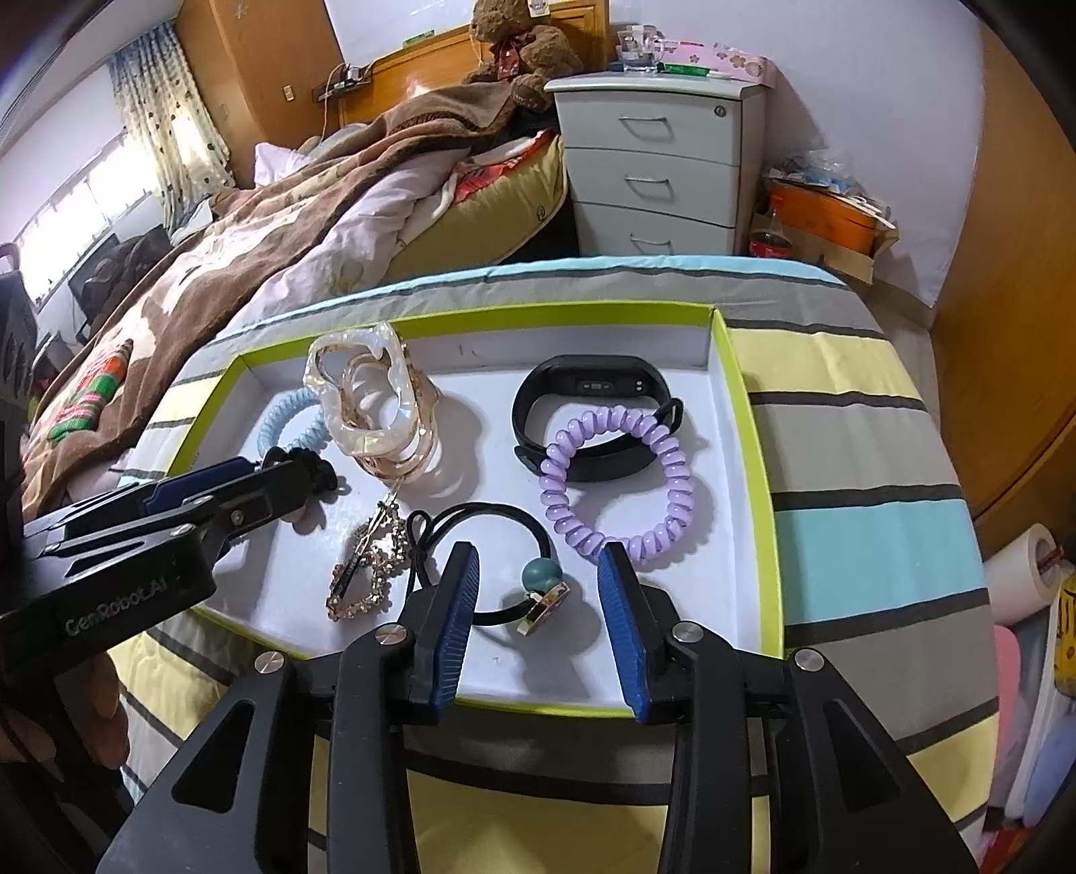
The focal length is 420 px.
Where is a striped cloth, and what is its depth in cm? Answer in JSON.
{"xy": [875, 541], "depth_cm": 11.7}
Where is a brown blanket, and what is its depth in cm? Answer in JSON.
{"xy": [207, 277], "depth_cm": 54.7}
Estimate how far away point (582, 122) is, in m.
0.649
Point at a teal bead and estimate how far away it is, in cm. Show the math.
Location: (543, 575)
Edges: (524, 587), (557, 562)
Apparent size = sqrt((557 - 524)^2 + (587 - 562)^2) = 41 px
True size ≈ 1.3 cm
Depth = focal length * true size / apparent size = 420 * 1.3 / 41 = 13.3 cm
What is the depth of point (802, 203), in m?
0.685
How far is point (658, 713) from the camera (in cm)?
6.4
